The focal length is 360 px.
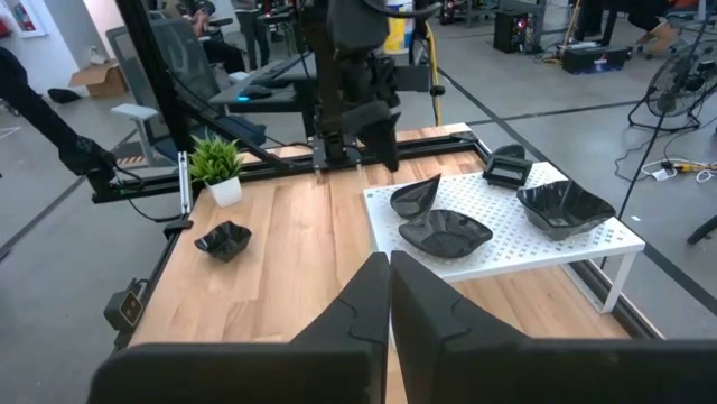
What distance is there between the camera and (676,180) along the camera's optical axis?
6.990 ft

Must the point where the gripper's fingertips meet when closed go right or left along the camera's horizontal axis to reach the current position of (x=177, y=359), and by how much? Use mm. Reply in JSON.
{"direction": "left", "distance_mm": 28}

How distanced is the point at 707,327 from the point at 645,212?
2.436ft

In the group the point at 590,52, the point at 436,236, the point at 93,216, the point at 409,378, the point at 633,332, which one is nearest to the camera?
the point at 409,378

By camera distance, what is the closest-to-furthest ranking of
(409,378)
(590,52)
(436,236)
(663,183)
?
1. (409,378)
2. (436,236)
3. (663,183)
4. (590,52)

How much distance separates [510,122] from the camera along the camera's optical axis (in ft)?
9.84

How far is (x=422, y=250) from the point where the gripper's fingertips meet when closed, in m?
0.34

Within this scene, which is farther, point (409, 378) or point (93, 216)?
point (93, 216)

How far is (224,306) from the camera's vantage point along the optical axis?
594mm

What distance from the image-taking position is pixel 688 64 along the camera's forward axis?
2361mm

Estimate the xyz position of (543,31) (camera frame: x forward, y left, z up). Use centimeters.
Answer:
(464.2, -242.9, 220.5)

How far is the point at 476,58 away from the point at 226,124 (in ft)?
15.05

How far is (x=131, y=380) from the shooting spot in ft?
0.12

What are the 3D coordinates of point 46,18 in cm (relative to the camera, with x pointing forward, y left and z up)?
(430.3, 367.1, 220.2)

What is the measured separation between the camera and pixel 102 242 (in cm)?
216.2

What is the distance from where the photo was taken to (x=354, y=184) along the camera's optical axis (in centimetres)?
87.2

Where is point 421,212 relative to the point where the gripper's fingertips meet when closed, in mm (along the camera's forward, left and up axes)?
(404, -83, 6)

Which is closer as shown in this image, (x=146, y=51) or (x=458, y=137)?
(x=146, y=51)

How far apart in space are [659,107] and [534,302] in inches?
118.43

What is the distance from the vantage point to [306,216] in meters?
0.78

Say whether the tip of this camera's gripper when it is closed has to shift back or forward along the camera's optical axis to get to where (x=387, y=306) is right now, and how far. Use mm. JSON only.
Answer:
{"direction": "back", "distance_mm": 39}

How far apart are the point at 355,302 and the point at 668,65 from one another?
362.5 centimetres

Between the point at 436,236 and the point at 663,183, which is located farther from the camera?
the point at 663,183

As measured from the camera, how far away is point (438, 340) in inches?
2.45

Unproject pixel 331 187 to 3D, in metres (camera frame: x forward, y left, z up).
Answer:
(0.872, 0.057, 0.038)

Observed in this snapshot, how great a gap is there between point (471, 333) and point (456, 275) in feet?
1.26

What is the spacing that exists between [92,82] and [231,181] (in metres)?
5.00
